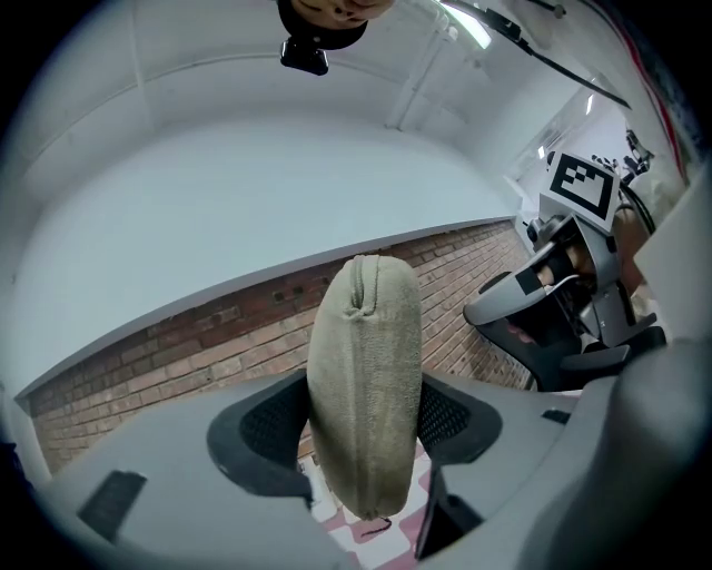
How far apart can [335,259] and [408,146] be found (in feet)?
4.706

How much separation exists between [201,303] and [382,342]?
26.01 inches

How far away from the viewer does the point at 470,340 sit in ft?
2.645

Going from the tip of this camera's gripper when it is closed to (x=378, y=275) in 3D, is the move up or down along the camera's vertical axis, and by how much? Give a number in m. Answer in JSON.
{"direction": "up", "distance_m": 0.059}

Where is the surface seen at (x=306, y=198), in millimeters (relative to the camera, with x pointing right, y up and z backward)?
(-199, 373, -632)

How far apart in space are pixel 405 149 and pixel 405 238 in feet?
3.347

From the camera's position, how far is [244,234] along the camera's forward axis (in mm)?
497

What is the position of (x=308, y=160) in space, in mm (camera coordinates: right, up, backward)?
(-237, 663, -731)

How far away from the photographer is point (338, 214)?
2.137 ft

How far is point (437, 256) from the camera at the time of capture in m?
0.962

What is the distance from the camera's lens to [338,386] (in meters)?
0.065

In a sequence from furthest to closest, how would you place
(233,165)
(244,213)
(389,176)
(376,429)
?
(389,176) → (233,165) → (244,213) → (376,429)

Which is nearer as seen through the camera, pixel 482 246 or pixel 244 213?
pixel 244 213

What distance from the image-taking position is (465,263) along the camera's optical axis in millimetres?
1044

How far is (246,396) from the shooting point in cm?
5.0

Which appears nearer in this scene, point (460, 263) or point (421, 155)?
point (460, 263)

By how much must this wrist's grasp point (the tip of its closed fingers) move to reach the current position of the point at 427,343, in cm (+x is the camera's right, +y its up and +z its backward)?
(32.7, -19.7, -60.6)

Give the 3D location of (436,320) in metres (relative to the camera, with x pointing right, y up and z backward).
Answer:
(0.408, -0.155, -0.782)

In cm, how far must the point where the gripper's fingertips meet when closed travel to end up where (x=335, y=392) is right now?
4.9

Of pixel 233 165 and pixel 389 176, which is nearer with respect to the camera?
pixel 233 165

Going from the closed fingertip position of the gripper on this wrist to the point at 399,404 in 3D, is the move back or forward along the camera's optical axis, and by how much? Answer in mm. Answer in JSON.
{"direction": "back", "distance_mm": 50}

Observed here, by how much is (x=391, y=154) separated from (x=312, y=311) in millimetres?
1237

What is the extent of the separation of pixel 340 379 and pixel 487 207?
1990 millimetres

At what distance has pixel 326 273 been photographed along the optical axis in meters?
0.696

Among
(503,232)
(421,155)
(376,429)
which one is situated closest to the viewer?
(376,429)

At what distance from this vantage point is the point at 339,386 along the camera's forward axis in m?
0.064

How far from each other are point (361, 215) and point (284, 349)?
1.997ft
